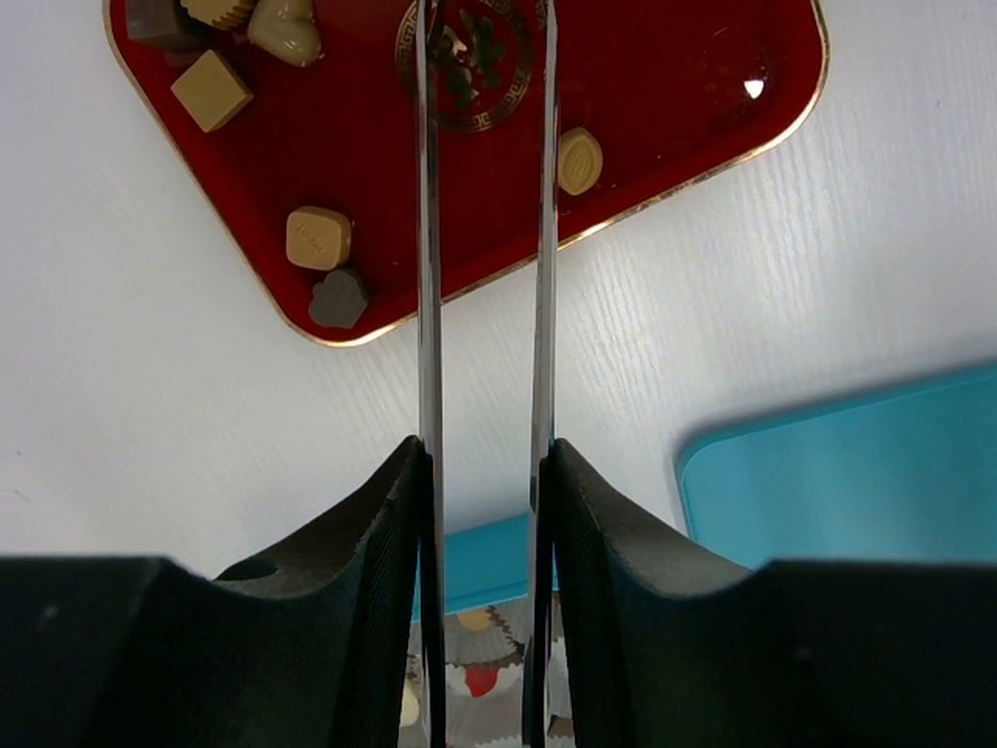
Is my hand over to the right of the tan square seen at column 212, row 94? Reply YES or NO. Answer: YES
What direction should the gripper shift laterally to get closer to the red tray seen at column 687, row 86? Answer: right
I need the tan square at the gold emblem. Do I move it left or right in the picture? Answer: right
